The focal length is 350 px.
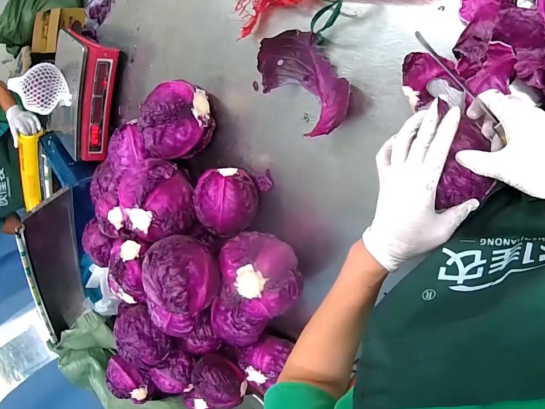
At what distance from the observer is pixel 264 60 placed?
17.76 inches

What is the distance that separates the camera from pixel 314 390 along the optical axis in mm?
305

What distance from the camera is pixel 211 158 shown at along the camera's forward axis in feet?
2.020

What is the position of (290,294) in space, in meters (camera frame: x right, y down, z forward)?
(0.022, 0.131, 0.500)

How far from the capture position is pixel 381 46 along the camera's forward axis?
0.396 metres

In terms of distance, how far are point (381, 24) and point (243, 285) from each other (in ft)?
1.295

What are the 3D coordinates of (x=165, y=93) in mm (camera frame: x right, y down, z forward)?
(-172, -161, 500)

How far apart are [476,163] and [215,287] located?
37.5cm

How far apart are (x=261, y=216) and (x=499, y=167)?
0.410 meters

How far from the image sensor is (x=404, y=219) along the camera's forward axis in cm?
31.3

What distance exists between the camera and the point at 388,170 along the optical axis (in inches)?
13.29

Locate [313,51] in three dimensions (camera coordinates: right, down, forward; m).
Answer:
(0.046, -0.204, 0.434)

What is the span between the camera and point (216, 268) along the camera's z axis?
1.631 feet

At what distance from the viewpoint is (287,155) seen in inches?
20.86

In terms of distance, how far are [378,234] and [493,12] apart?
273mm

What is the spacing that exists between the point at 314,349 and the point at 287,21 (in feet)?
1.415

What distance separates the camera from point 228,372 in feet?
1.922

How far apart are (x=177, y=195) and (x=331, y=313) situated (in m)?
0.300
